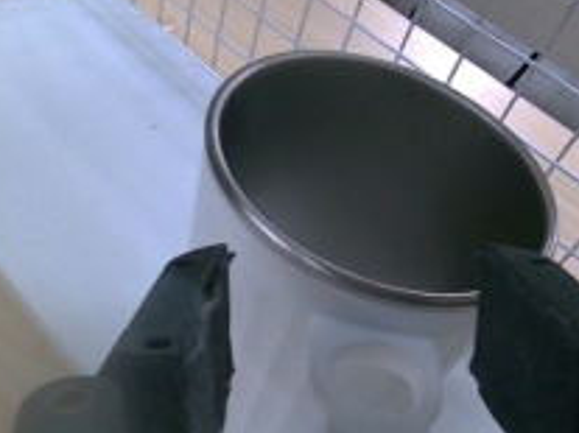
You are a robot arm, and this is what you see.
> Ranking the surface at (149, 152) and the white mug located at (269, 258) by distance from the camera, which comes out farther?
surface at (149, 152)
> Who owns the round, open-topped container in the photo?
The photo can't show who owns it, so I can't tell.
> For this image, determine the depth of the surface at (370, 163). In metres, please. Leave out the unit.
0.190
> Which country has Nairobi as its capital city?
Kenya
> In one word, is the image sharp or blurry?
Blurry
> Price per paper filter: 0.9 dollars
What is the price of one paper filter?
0.9 dollars
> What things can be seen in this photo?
A white cup with a metal rim and dark grey interior, dark gripper fingers, a wire grid, and pale and wood-coloured surfaces are in view.
